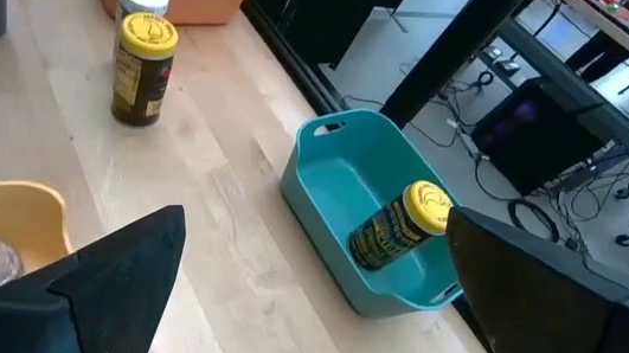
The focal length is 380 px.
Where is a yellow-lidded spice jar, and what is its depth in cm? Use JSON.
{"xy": [149, 32], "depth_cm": 33.1}
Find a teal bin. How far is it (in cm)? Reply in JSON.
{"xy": [354, 165], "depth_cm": 47.4}
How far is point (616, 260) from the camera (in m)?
2.118
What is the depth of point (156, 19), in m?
0.343
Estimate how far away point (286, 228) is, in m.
0.395
